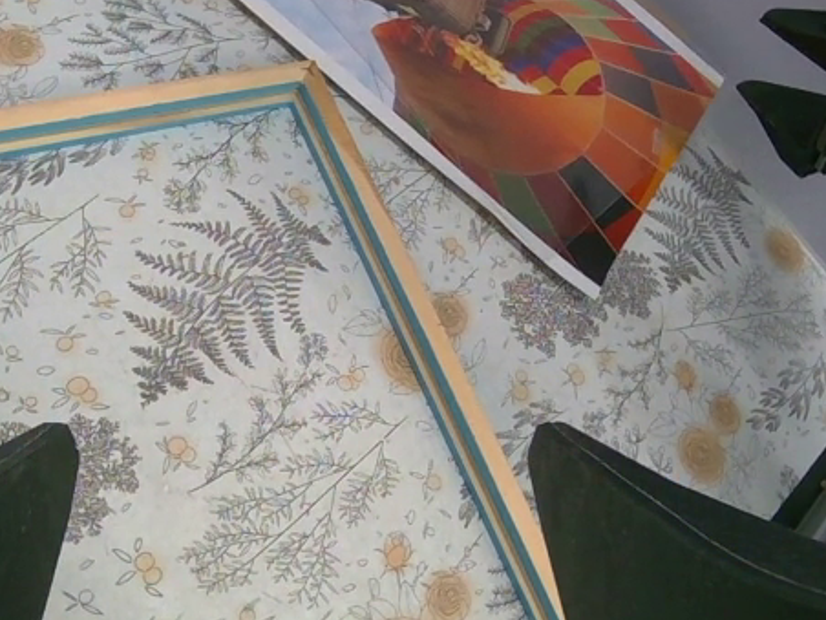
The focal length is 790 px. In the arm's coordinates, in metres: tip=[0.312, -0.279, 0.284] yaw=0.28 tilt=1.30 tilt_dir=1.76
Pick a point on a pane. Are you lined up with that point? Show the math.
Pane: pixel (106, 286)
Spot straight below the gripper: (127, 580)
Gap right in the picture ≈ -0.028 m
Gap up in the picture ≈ 0.154 m
Picture right, in the arm's axes = (cos(yaw), sin(yaw)) = (cos(0.28), sin(0.28)) = (0.961, 0.276)
Picture up, in the arm's axes = (-sin(yaw), cos(yaw)) = (-0.276, 0.961)
Move = gap right × picture right + gap up × picture up = -0.028 × (0.961, 0.276) + 0.154 × (-0.276, 0.961) = (-0.069, 0.140) m
Target = tip + move = (0.312, -0.279) + (-0.069, 0.140) = (0.243, -0.139) m
Length of the move = √((-0.069)² + 0.140²) = 0.156 m
Lined up (within 0.02 m)? 0.156 ≥ 0.02, so no
